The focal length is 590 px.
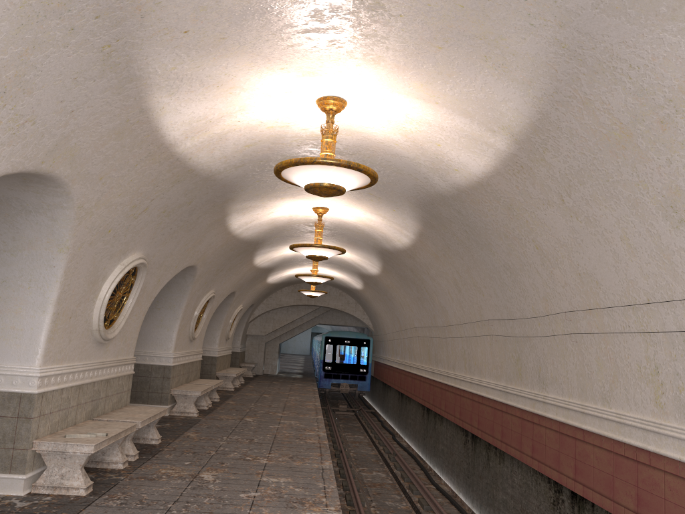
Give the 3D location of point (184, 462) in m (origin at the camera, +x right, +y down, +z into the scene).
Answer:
(-2.04, 2.66, 7.68)

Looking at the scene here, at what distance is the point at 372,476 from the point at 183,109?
9884 millimetres

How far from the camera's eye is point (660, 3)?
3.06 metres

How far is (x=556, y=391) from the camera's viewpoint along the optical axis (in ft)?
22.5

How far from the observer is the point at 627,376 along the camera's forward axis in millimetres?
5331

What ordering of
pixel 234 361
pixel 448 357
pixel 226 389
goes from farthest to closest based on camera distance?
pixel 234 361 > pixel 226 389 > pixel 448 357

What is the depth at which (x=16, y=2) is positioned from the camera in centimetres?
314

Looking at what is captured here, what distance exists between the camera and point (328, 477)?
7.42m

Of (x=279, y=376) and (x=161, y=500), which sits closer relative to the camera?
(x=161, y=500)

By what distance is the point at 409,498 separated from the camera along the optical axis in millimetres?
10945

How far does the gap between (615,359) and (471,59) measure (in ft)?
10.1

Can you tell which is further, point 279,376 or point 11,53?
point 279,376

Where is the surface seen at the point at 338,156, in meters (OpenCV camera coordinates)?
(-0.05, -1.27, 7.55)

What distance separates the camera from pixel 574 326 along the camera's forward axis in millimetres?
6264

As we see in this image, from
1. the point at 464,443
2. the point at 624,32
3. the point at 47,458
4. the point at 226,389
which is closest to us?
the point at 624,32

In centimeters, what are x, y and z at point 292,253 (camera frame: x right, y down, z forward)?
(-134, -8, 1599)

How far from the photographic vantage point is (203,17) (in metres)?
4.06

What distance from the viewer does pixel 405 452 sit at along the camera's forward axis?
603 inches

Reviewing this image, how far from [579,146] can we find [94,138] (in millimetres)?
3852

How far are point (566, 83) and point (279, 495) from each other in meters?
4.96

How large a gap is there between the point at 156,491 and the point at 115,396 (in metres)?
2.57

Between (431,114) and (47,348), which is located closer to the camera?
(431,114)

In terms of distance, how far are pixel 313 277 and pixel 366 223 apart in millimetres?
4124
